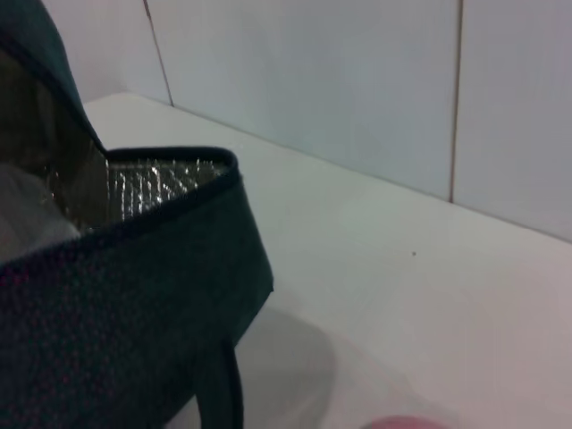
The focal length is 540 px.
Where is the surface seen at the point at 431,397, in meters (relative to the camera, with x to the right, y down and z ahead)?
(0.071, 0.092, 0.277)

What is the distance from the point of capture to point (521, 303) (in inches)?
12.91

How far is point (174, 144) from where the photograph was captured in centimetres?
58.4

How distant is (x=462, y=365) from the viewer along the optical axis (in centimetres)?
29.3

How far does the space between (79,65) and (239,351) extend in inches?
23.77

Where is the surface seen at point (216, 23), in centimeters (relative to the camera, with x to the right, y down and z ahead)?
(-7.1, -18.3, 51.5)

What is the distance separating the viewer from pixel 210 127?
60.4 cm

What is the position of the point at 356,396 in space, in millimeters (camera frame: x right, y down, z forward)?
(33, 93, 282)

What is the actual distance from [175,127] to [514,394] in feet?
1.52

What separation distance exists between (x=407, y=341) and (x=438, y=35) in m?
0.20

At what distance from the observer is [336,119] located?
1.532ft

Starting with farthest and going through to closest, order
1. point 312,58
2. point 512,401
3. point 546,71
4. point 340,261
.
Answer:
point 312,58 > point 340,261 > point 546,71 > point 512,401

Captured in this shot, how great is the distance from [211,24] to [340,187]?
0.673 feet

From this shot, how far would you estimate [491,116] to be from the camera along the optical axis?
0.36 m

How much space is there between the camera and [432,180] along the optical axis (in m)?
0.43

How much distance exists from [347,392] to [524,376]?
0.301ft

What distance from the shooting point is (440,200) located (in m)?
0.43

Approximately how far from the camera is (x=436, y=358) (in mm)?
298

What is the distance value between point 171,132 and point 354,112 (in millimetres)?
246

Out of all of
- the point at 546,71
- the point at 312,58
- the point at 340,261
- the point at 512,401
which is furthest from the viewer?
the point at 312,58

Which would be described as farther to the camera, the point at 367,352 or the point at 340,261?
the point at 340,261

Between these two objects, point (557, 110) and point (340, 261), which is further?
point (340, 261)

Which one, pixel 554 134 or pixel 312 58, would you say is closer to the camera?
pixel 554 134
